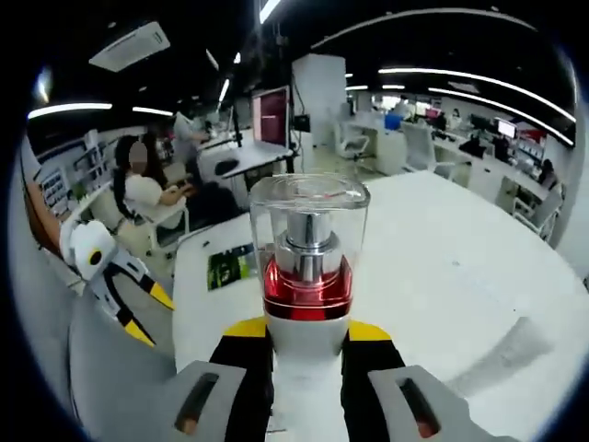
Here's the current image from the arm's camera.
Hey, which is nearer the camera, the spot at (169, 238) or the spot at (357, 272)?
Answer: The spot at (357, 272).
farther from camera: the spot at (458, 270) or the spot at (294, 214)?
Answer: The spot at (458, 270).
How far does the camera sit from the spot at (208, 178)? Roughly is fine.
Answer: 163cm.
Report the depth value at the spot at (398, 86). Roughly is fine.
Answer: 370cm.
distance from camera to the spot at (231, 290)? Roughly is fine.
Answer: 35cm.
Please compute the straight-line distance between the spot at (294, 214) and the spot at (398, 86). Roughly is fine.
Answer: 582cm.
